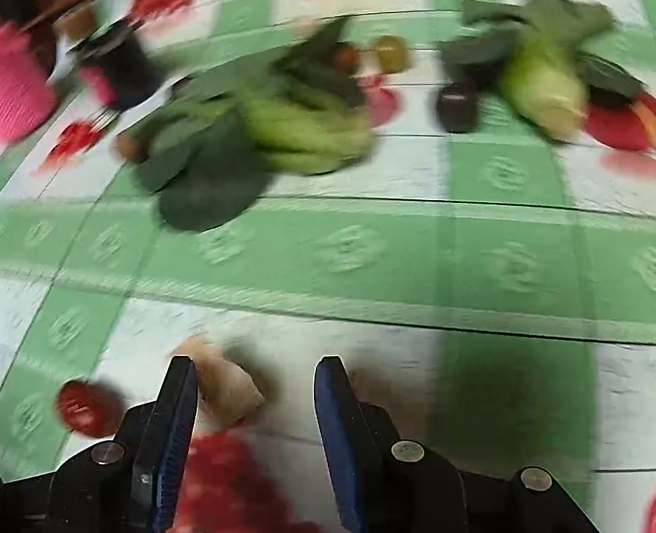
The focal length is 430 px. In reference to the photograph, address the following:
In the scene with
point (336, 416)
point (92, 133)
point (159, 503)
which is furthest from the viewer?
point (92, 133)

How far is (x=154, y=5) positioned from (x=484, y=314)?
421 millimetres

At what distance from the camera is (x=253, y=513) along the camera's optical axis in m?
0.122

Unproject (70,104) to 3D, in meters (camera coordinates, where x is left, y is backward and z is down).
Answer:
(0.241, -0.341, -0.158)

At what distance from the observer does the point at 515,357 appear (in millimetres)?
139

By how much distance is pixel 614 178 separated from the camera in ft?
0.574

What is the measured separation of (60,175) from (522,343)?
30.3cm

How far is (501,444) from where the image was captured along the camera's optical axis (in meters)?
0.123

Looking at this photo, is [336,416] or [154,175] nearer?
[336,416]

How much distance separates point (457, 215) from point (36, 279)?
22.3 centimetres

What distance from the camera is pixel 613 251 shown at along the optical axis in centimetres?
15.4

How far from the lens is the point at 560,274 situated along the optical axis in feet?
0.503

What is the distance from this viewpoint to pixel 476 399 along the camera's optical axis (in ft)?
0.437

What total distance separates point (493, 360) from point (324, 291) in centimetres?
6.9

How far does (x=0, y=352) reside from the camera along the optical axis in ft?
0.586

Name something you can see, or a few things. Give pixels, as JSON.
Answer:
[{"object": "pale chunk", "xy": [225, 386]}]

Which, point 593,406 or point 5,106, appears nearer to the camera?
point 593,406

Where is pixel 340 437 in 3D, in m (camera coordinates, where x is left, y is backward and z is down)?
(-0.004, -0.087, 0.036)
